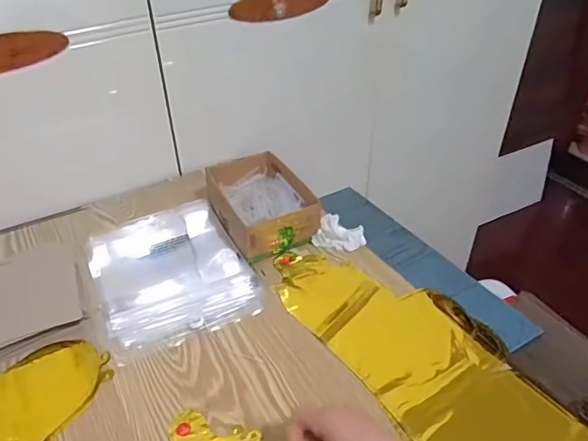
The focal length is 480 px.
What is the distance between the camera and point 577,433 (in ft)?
1.64

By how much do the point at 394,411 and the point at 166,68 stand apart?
0.65 meters

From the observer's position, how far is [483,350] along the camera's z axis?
594mm

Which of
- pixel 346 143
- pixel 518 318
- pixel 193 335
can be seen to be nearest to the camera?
pixel 193 335

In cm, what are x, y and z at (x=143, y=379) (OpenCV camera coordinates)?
(-17.6, 18.6, 54.5)

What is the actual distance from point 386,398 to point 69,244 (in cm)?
52.7

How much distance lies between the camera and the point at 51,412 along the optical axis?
1.665 ft

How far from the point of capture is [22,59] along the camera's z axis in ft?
2.25

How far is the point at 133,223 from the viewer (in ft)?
2.58

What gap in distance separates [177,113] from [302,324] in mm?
474

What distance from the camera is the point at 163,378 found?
0.55m

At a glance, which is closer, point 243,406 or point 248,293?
point 243,406

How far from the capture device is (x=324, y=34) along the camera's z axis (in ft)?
3.72

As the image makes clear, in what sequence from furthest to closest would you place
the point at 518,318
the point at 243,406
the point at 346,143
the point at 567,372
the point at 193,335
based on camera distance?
the point at 346,143 → the point at 567,372 → the point at 518,318 → the point at 193,335 → the point at 243,406

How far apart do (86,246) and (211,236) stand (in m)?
0.20

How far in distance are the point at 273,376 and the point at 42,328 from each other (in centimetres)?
31.3

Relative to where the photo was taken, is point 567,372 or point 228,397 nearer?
point 228,397

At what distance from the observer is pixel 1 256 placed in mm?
729

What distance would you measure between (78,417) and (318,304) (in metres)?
0.32

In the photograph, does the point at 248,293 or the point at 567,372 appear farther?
the point at 567,372

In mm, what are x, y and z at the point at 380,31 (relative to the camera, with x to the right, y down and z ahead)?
(189, -415, 1059)

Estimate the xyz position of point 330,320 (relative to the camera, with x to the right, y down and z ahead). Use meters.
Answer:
(0.046, 0.128, 0.614)

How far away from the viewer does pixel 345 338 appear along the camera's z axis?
23.25 inches
